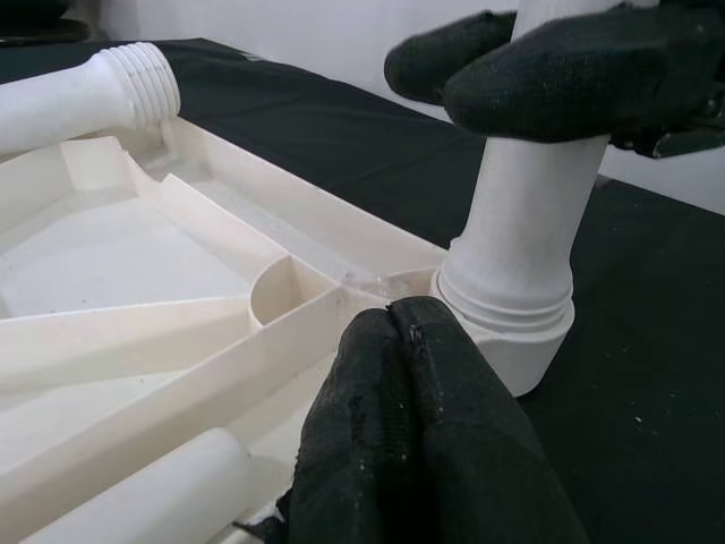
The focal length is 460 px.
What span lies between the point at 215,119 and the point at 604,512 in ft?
1.306

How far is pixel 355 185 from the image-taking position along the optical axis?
0.322 metres

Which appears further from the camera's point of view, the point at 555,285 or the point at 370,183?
the point at 370,183

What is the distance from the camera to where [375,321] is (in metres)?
0.083

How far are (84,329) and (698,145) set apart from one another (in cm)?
20.2

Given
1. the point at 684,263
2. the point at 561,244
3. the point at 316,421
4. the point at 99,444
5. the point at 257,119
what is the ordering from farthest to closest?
the point at 257,119, the point at 684,263, the point at 561,244, the point at 99,444, the point at 316,421

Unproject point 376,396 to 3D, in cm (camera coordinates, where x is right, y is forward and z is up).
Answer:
(0.1, 6.3, -1.7)

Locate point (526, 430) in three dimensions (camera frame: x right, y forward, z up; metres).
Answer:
(0.020, 0.061, -0.021)

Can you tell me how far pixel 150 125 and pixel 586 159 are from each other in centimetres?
27.6

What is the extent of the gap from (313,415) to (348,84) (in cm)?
52.1

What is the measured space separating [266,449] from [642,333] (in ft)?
0.603

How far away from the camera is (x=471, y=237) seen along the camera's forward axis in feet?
0.527

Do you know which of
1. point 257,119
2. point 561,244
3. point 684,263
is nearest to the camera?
point 561,244

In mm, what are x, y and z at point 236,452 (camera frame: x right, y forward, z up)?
(-36, 122, -49)

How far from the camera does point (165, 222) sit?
25.4cm

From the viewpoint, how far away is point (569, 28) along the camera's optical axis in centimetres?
9.7

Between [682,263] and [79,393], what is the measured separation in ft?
1.041

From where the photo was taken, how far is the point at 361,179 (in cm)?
33.2

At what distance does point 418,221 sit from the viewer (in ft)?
0.941

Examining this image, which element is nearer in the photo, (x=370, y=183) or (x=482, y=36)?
(x=482, y=36)

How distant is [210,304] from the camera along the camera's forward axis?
0.172 m

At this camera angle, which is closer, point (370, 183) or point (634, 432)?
point (634, 432)

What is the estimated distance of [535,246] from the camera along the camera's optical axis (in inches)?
5.89
